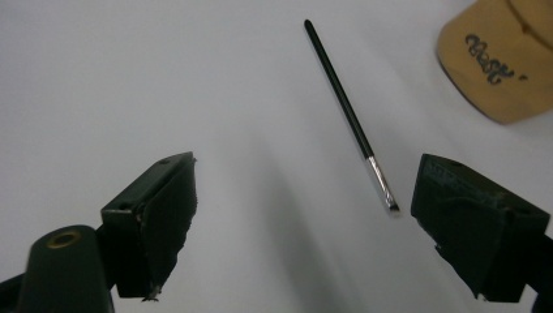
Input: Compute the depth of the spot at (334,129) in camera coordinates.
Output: ~18 cm.
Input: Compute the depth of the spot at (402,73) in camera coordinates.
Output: ~19 cm.
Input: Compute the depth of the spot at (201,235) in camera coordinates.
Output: ~16 cm.
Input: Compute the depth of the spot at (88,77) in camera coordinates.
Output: ~21 cm.
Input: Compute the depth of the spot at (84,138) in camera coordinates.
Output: ~19 cm.
